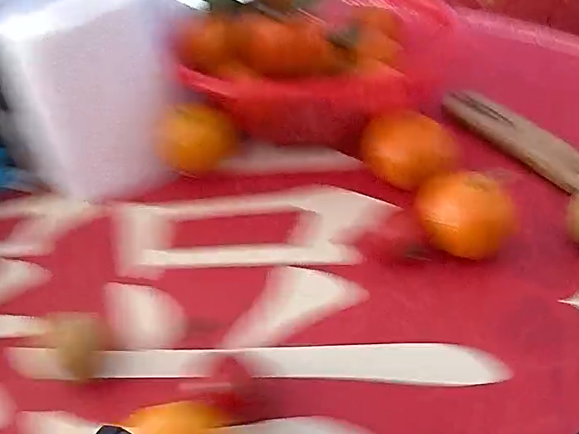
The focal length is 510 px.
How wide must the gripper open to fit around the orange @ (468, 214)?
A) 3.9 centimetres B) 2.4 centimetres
A
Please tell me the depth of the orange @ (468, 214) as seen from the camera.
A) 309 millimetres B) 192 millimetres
B
